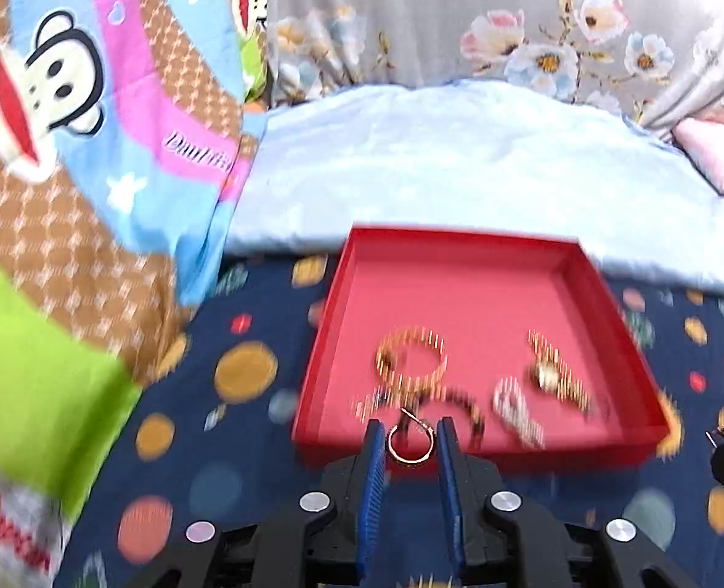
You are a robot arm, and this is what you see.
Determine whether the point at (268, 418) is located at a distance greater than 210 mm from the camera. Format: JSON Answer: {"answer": true}
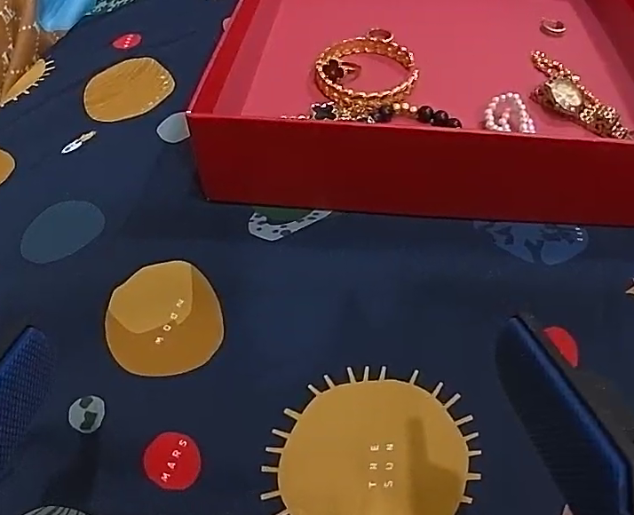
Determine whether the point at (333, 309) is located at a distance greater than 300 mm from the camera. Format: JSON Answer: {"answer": false}
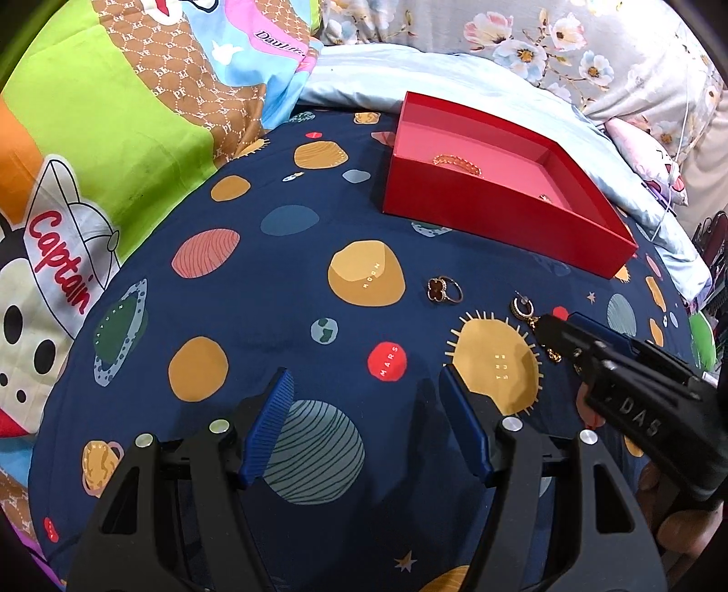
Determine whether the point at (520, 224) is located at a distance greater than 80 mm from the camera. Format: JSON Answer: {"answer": true}
